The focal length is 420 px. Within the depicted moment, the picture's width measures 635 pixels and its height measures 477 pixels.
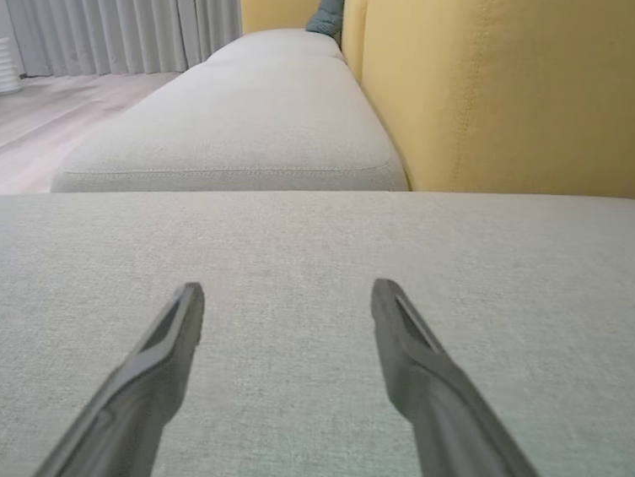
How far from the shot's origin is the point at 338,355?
0.711 ft

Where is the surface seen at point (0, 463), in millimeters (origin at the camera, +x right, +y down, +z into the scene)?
(-137, 97, 160)

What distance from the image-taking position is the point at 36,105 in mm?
2487

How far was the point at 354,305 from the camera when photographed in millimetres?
252

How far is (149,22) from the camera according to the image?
3360 mm

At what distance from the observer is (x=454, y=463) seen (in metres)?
0.065

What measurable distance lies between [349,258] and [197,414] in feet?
0.498

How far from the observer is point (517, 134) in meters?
0.516

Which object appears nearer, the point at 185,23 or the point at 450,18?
the point at 450,18

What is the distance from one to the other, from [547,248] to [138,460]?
0.329 meters

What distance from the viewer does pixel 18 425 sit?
0.574 ft

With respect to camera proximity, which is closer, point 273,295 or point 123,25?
point 273,295

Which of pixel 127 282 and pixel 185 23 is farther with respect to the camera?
pixel 185 23

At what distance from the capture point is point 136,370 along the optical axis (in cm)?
7.6

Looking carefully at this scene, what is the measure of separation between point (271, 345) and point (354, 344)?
0.147 ft

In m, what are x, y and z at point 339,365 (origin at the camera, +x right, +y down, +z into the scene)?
(0.011, 0.065, 0.212)

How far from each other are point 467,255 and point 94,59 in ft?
13.322

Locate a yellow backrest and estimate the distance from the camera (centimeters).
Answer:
(542, 57), 47.5 centimeters
